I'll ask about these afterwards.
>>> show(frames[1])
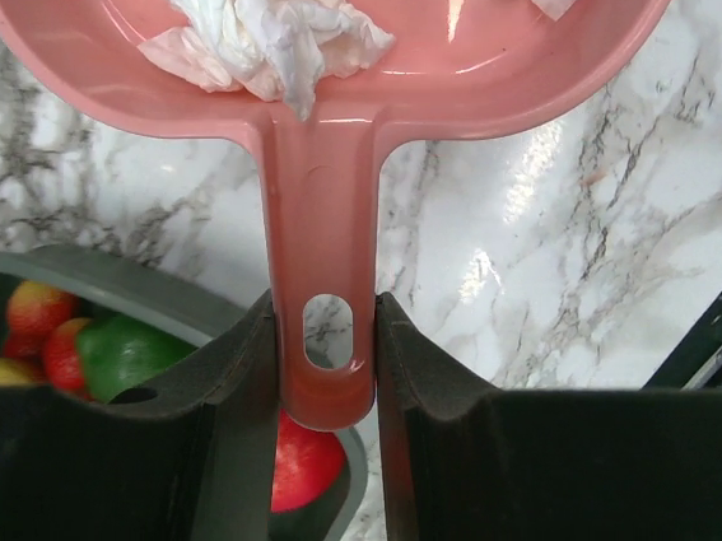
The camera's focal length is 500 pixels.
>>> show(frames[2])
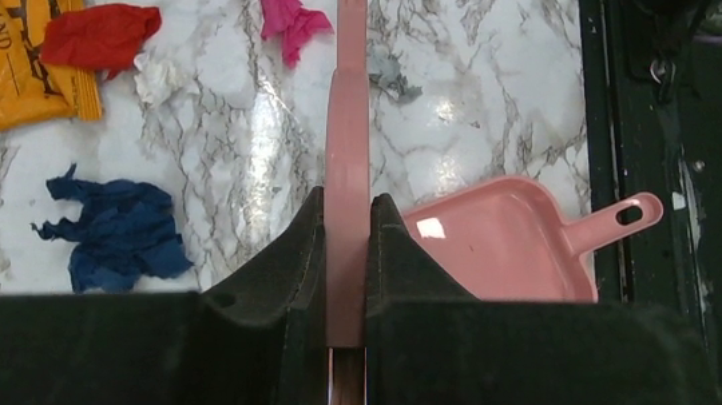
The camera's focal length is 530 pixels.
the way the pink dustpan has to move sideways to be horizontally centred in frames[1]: left.
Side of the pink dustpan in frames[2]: right.
